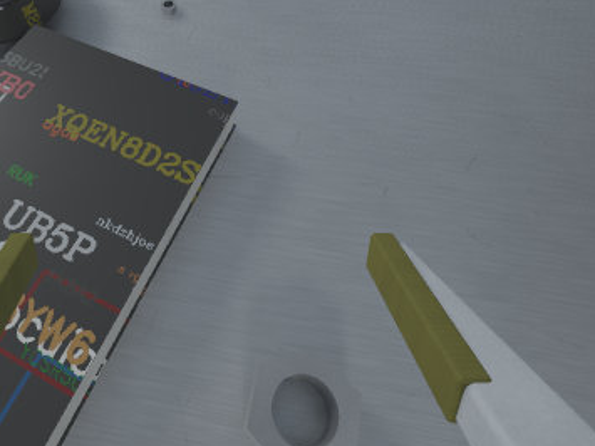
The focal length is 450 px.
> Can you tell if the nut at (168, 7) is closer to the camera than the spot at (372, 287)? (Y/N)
N
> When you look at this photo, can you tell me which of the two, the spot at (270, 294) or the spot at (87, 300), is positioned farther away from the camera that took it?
spot at (270, 294)
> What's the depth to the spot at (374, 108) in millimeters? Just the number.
268
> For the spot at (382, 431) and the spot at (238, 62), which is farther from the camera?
spot at (238, 62)
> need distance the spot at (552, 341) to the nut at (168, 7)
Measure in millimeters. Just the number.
268
